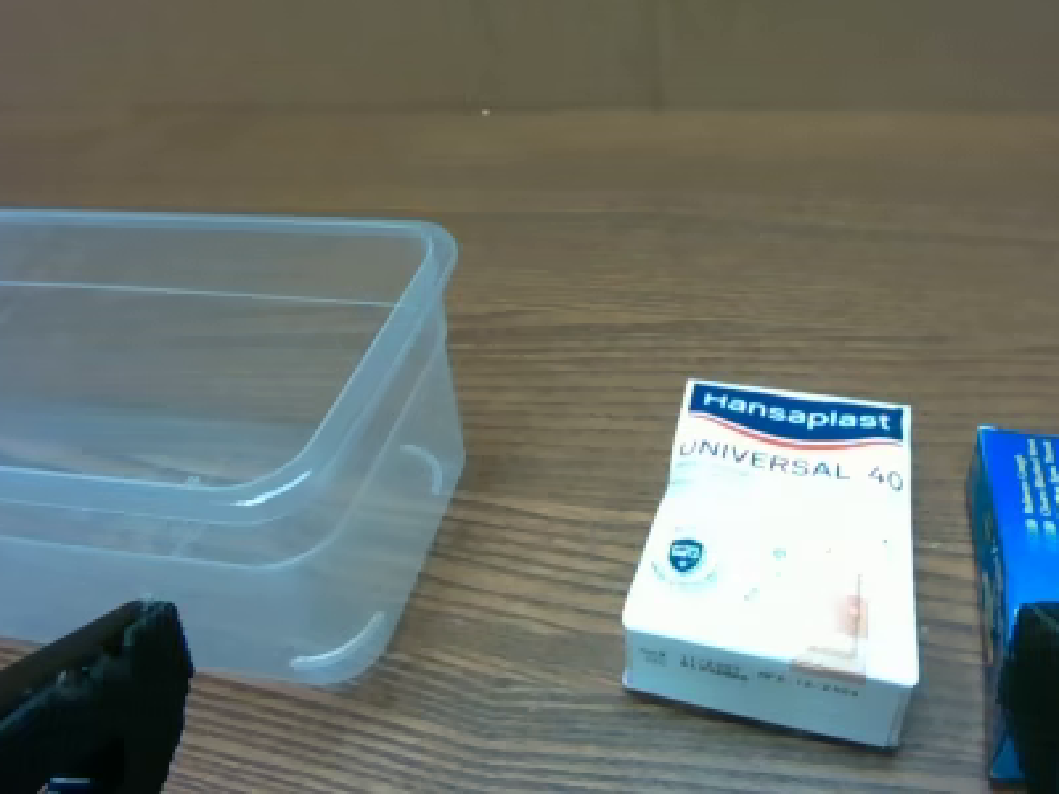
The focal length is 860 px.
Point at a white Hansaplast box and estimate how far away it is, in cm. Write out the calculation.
Pixel: (769, 602)
Edge pixels: (651, 528), (911, 580)
Span in the image = √((911 − 651)² + (580 − 528)²) = 265 px
Physical span ≈ 7.5 cm
Distance = focal length × physical span ÷ span in the image = 860 × 7.5 ÷ 265 = 24.3 cm
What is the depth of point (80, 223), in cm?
31.9
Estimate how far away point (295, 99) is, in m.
0.680
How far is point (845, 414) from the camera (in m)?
0.296
